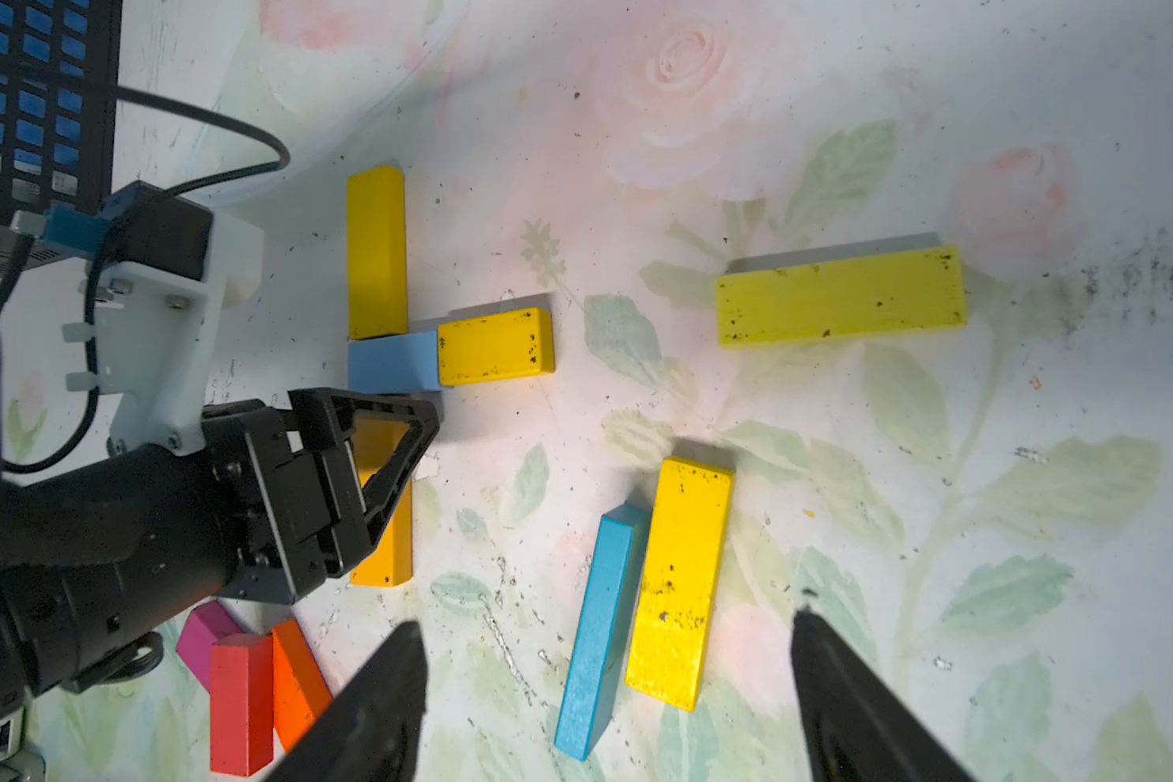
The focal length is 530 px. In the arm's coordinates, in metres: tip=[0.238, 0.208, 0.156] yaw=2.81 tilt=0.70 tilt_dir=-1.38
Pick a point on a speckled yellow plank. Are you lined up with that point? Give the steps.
Speckled yellow plank: at (681, 584)
Spot straight below the gripper: (721, 508)
Gap right in the picture ≈ -0.017 m
Gap up in the picture ≈ -0.030 m
Picture right, in the arm's axes = (cos(yaw), sin(yaw)) = (cos(2.81), sin(2.81)) = (-0.946, 0.326)
Picture up, in the arm's axes = (-sin(yaw), cos(yaw)) = (-0.326, -0.946)
Move = gap right × picture right + gap up × picture up = -0.017 × (-0.946, 0.326) + (-0.030) × (-0.326, -0.946) = (0.026, 0.023) m
Goal = tip + move = (0.238, 0.208) + (0.026, 0.023) = (0.264, 0.231) m
Distance to move = √(0.026² + 0.023²) = 0.035 m
Lined up (within 0.02 m)? 0.035 ≥ 0.02, so no
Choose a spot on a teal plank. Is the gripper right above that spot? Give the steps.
Teal plank: at (601, 632)
Spot straight below the gripper: (721, 508)
Gap right in the picture ≈ -0.048 m
Gap up in the picture ≈ -0.048 m
Picture right, in the arm's axes = (cos(yaw), sin(yaw)) = (cos(2.81), sin(2.81)) = (-0.946, 0.326)
Picture up, in the arm's axes = (-sin(yaw), cos(yaw)) = (-0.326, -0.946)
Move = gap right × picture right + gap up × picture up = -0.048 × (-0.946, 0.326) + (-0.048) × (-0.326, -0.946) = (0.061, 0.030) m
Goal = tip + move = (0.238, 0.208) + (0.061, 0.030) = (0.299, 0.238) m
Distance to move = √(0.061² + 0.030²) = 0.068 m
Lined up (within 0.02 m)? 0.068 ≥ 0.02, so no
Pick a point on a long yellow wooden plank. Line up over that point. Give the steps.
Long yellow wooden plank: at (376, 252)
Spot straight below the gripper: (721, 508)
Gap right in the picture ≈ -0.185 m
Gap up in the picture ≈ 0.116 m
Picture right, in the arm's axes = (cos(yaw), sin(yaw)) = (cos(2.81), sin(2.81)) = (-0.946, 0.326)
Picture up, in the arm's axes = (-sin(yaw), cos(yaw)) = (-0.326, -0.946)
Move = gap right × picture right + gap up × picture up = -0.185 × (-0.946, 0.326) + 0.116 × (-0.326, -0.946) = (0.137, -0.170) m
Goal = tip + move = (0.238, 0.208) + (0.137, -0.170) = (0.375, 0.038) m
Distance to move = √(0.137² + (-0.170)²) = 0.218 m
Lined up before the move (within 0.02 m)? 0.218 ≥ 0.02, so no
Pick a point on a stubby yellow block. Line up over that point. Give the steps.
Stubby yellow block: at (495, 347)
Spot straight below the gripper: (721, 508)
Gap right in the picture ≈ -0.107 m
Gap up in the picture ≈ 0.064 m
Picture right, in the arm's axes = (cos(yaw), sin(yaw)) = (cos(2.81), sin(2.81)) = (-0.946, 0.326)
Picture up, in the arm's axes = (-sin(yaw), cos(yaw)) = (-0.326, -0.946)
Move = gap right × picture right + gap up × picture up = -0.107 × (-0.946, 0.326) + 0.064 × (-0.326, -0.946) = (0.080, -0.095) m
Goal = tip + move = (0.238, 0.208) + (0.080, -0.095) = (0.318, 0.113) m
Distance to move = √(0.080² + (-0.095)²) = 0.124 m
Lined up before the move (within 0.02 m)? 0.124 ≥ 0.02, so no
